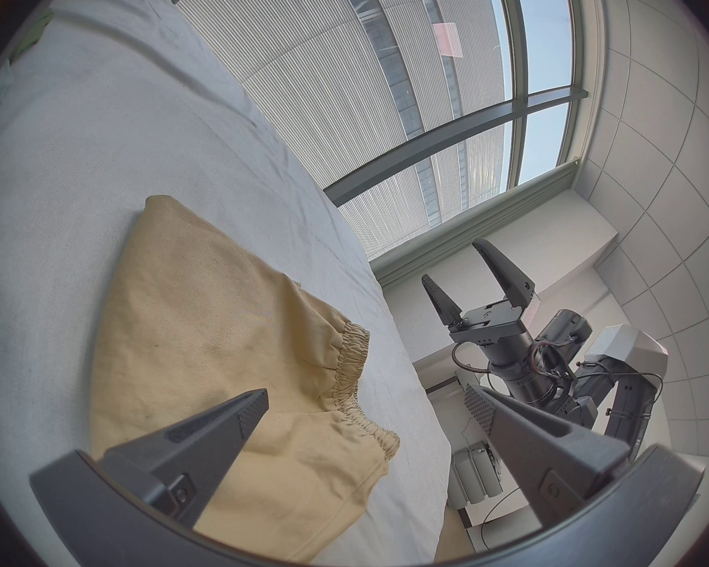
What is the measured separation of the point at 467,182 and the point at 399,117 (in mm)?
814

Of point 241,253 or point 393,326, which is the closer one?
point 241,253

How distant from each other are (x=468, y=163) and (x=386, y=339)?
1.50 metres

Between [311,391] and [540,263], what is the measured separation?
7.666 feet

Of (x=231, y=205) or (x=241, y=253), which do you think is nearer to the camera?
(x=241, y=253)

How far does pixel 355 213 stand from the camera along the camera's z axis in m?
1.44

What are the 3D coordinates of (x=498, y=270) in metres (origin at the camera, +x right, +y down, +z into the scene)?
(0.131, -0.012, 0.167)

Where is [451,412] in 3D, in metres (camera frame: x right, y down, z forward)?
(1.085, 1.448, 2.000)

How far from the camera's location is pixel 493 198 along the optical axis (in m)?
1.63

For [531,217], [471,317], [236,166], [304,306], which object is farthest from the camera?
[531,217]

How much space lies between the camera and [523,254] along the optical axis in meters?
1.69

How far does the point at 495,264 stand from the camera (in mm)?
167

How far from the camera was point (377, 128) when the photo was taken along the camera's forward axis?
1094 mm

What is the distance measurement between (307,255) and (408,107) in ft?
4.05

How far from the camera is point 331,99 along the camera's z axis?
2.892 feet

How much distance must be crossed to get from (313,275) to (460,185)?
1.63m

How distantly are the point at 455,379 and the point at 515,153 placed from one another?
7.647 ft

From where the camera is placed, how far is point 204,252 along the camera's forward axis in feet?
0.46

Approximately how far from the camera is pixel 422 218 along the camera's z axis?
165.9 cm

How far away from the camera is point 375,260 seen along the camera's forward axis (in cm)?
182.8

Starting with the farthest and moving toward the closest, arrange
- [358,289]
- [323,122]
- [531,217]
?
[531,217]
[323,122]
[358,289]

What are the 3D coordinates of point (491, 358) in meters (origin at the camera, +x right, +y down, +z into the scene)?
(0.163, 0.089, 0.214)

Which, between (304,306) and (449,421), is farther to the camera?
(449,421)
